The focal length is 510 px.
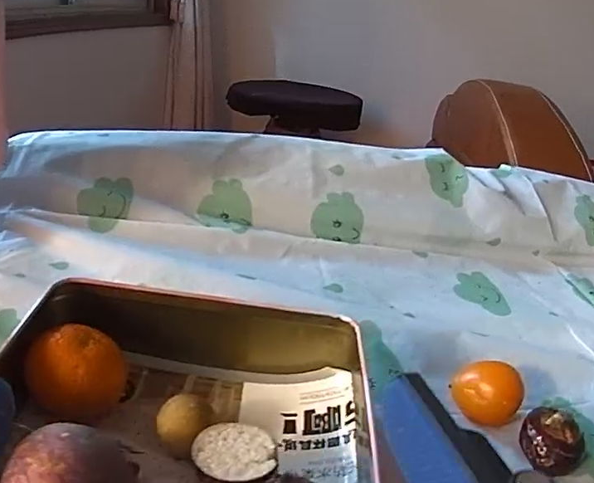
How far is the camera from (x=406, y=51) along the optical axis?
2.395 m

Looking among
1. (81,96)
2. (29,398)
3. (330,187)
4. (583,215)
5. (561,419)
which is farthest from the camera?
(81,96)

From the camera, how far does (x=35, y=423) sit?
19.5cm

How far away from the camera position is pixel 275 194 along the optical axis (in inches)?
16.41

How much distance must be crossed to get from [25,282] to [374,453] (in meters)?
0.246

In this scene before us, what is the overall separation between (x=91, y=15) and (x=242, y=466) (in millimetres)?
1814

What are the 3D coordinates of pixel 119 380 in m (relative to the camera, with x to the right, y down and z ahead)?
(-0.077, 0.062, 0.209)

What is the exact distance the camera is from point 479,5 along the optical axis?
2227mm

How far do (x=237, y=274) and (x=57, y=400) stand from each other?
0.166 meters

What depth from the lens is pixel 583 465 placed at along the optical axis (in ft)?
0.730

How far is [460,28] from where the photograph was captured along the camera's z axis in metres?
2.293

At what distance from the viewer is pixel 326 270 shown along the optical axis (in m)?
0.371

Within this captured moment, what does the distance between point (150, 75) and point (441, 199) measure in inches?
78.07

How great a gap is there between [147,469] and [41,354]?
0.219 ft

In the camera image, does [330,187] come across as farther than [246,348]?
Yes

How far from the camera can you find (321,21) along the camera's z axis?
2.407m

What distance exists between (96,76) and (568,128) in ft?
5.369

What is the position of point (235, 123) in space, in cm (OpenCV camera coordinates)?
(-30.4, -60.1, 252.2)

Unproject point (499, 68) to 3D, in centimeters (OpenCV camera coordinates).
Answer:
(106.1, -85.4, 233.3)

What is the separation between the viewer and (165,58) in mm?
2230

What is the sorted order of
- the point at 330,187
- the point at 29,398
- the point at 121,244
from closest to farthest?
the point at 29,398 → the point at 121,244 → the point at 330,187

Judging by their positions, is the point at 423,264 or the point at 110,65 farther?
the point at 110,65

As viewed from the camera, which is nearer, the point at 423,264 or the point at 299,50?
the point at 423,264
